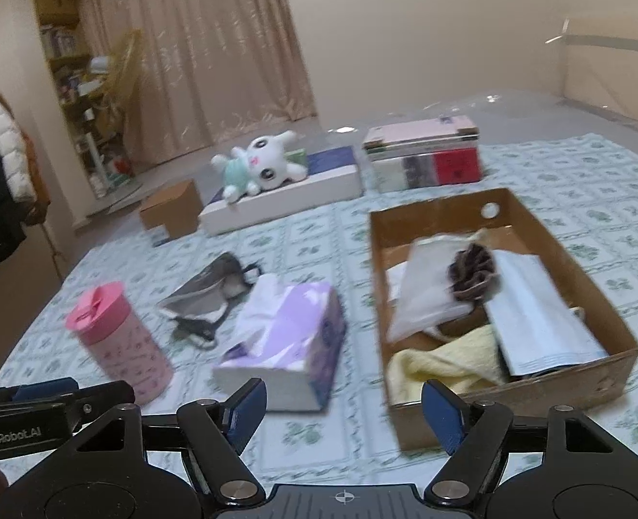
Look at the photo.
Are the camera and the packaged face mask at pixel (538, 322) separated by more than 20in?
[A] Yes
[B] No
B
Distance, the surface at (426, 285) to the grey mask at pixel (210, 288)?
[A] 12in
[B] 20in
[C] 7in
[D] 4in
A
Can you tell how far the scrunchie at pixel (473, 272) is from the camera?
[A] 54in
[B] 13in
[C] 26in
B
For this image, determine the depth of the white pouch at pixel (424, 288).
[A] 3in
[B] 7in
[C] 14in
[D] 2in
C
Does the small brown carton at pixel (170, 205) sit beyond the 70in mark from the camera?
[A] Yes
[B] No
B
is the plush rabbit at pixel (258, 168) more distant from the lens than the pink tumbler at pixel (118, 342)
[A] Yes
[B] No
A
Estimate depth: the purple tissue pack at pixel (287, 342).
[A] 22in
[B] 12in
B
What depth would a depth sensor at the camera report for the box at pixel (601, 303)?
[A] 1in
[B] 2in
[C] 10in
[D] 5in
C
